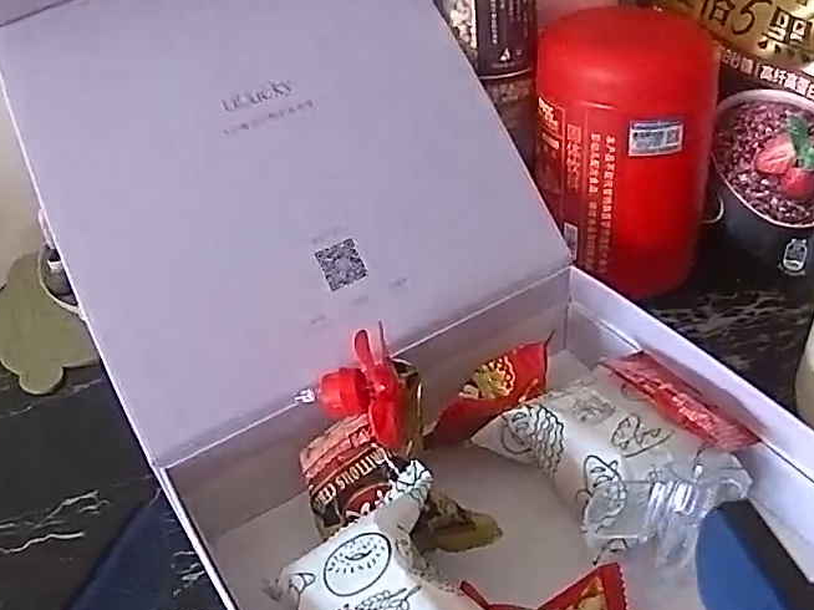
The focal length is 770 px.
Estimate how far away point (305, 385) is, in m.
0.322
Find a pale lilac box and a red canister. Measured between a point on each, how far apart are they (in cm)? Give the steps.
Pale lilac box: at (268, 152), depth ≈ 34.2 cm
Red canister: at (620, 79), depth ≈ 36.3 cm
Difference across the image ≈ 17.3 cm
Depth difference = 36.3 - 34.2 = 2.1 cm
Distance = sqrt(difference across the image^2 + depth difference^2) = sqrt(17.3^2 + 2.1^2) = 17.4 cm
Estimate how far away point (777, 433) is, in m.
0.300
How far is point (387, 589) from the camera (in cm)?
23.9
